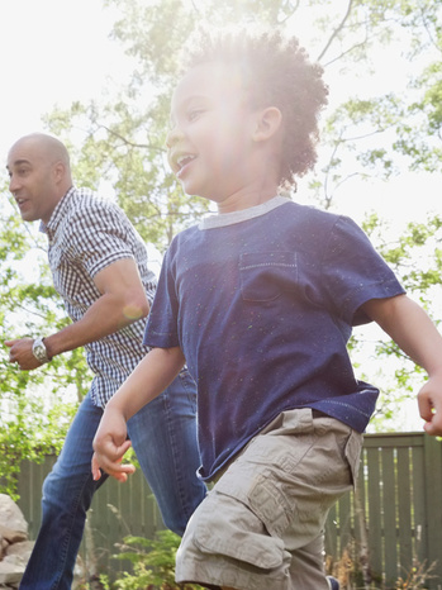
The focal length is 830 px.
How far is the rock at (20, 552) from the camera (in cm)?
684.0
